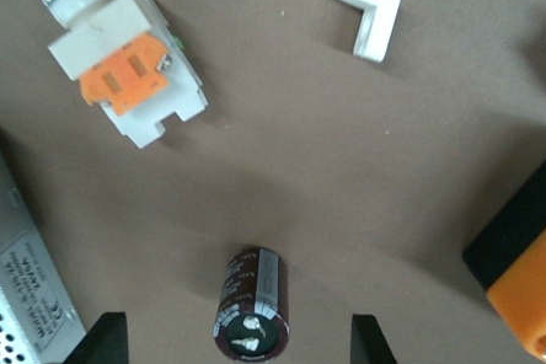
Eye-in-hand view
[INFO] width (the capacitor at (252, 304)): 2.7cm
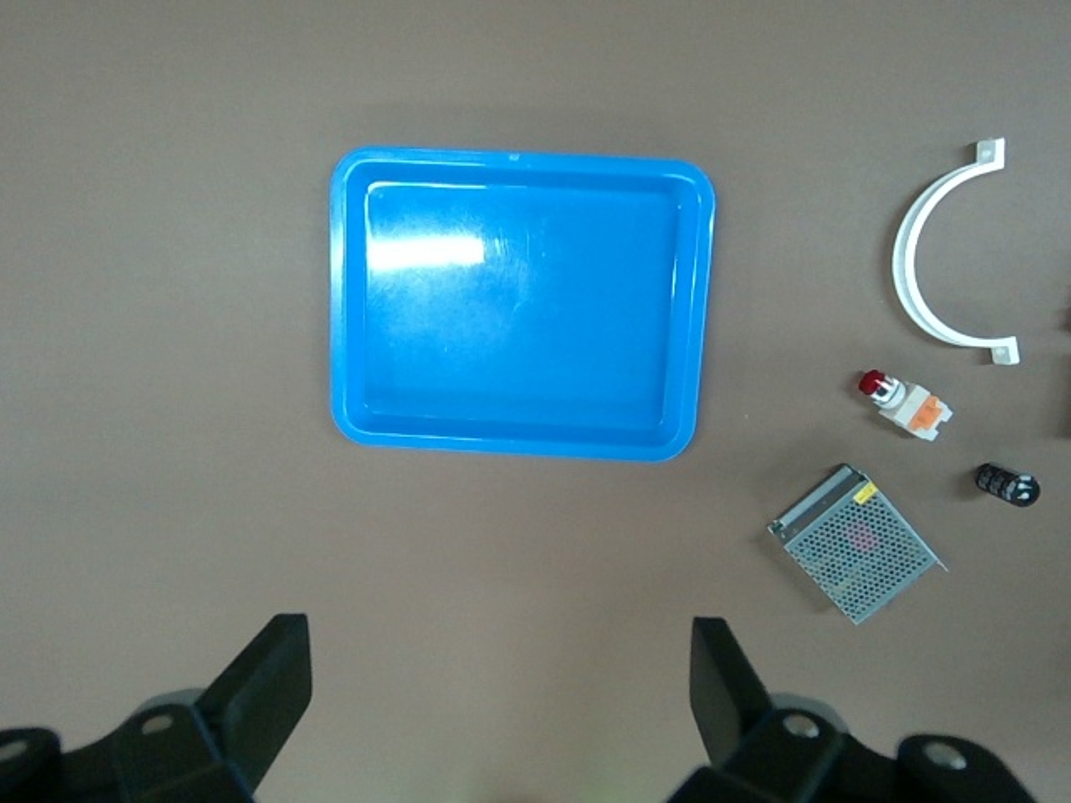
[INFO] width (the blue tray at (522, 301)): 33.8cm
